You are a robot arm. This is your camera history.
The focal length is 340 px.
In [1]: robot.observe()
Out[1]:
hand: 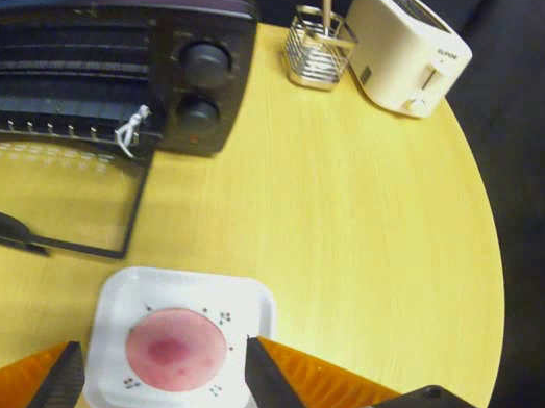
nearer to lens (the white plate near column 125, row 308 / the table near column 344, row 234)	white plate
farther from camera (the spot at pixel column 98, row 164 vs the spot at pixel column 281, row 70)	spot at pixel column 281, row 70
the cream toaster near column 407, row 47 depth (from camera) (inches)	15.8
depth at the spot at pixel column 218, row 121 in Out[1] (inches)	11.4
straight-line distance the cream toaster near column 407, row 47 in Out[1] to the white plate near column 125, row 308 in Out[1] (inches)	19.9
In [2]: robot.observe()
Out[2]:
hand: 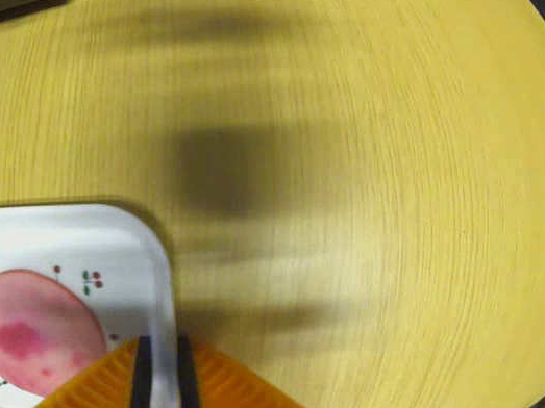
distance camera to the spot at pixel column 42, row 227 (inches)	5.1
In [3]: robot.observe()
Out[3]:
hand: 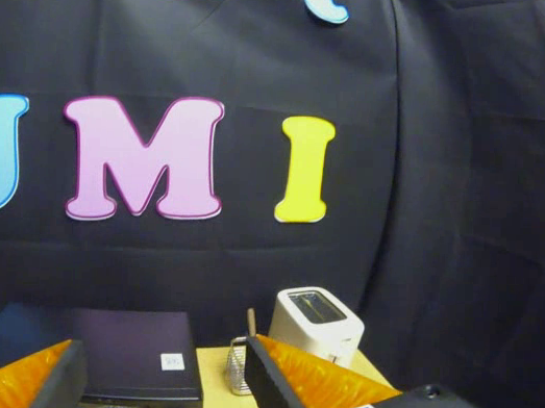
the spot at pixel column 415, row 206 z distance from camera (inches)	36.3
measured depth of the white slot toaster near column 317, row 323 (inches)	25.5
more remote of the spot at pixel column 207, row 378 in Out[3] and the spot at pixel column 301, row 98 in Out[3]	spot at pixel column 301, row 98 in Out[3]
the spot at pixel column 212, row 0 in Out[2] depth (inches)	6.4
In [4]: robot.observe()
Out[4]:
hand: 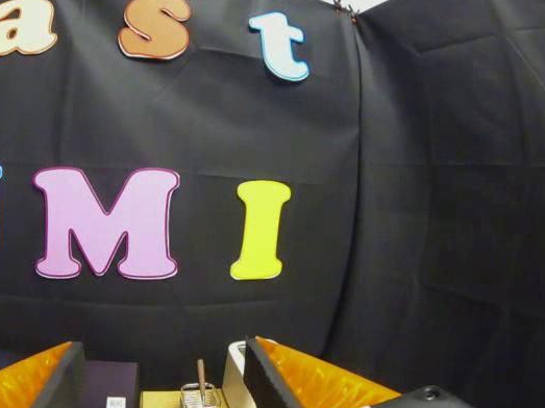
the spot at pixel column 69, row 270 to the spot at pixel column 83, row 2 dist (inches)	32.6
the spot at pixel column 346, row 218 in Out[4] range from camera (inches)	39.9
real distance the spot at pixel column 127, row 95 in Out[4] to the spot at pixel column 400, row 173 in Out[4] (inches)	30.3
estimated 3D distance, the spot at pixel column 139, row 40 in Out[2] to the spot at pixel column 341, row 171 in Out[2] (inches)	5.2
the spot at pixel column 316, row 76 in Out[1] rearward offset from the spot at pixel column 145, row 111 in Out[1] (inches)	7.9
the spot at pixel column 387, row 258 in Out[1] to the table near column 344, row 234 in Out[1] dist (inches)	2.4
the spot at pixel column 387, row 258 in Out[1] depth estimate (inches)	14.3
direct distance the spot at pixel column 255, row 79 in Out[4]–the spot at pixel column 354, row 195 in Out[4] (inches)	19.0
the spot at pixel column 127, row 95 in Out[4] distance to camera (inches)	28.2
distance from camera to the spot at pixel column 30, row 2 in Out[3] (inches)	19.0
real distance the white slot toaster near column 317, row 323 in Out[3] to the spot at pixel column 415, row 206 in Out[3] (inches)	19.6
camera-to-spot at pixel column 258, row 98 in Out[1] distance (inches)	18.3
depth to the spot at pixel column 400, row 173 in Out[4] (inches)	36.0
